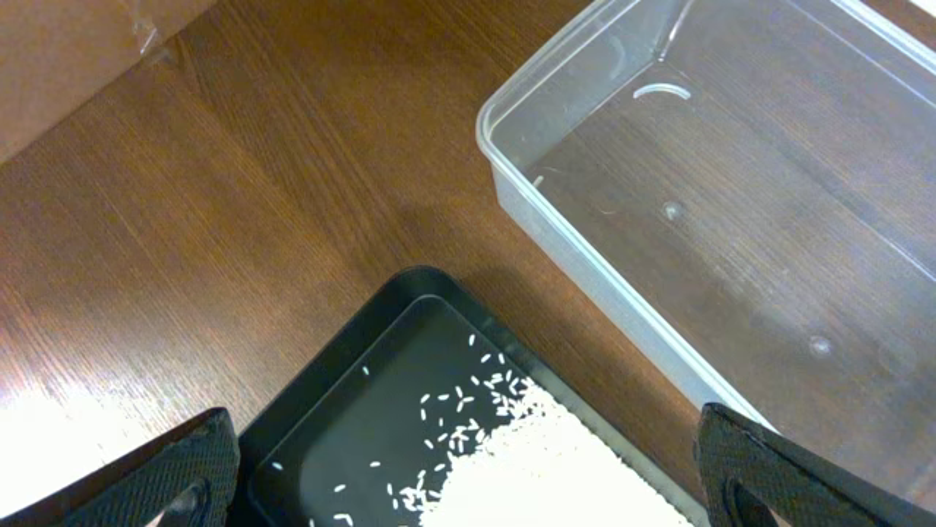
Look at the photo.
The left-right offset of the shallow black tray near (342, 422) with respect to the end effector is 77 mm to the left.
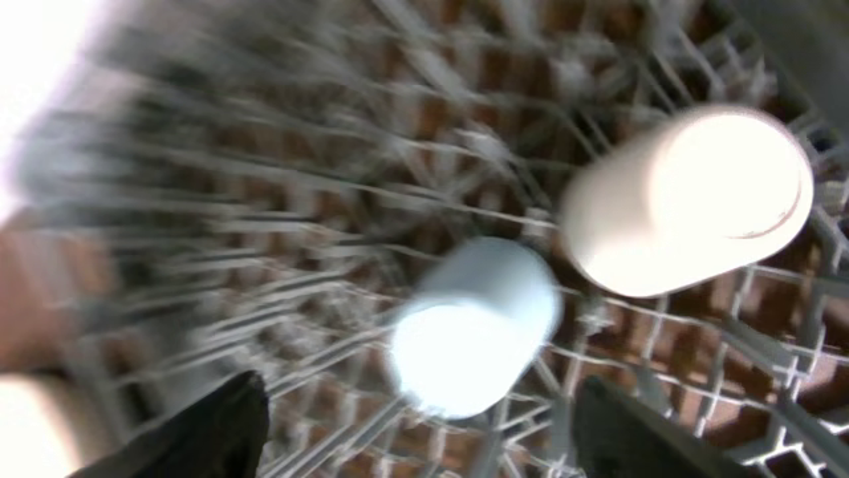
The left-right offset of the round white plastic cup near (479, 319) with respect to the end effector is 24 mm to the right.
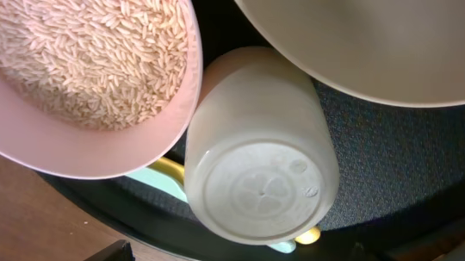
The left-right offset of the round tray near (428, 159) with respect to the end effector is 129 mm to the right.
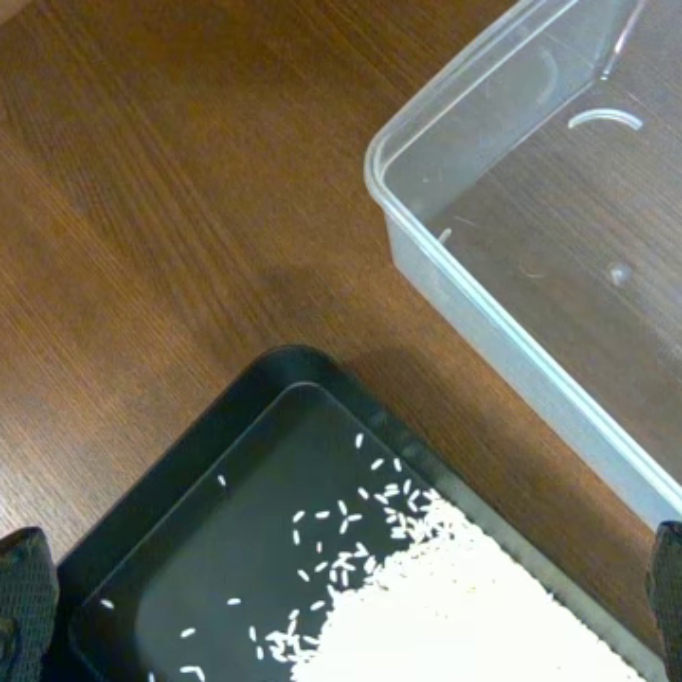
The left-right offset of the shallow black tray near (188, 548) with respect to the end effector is 79 mm to the left.
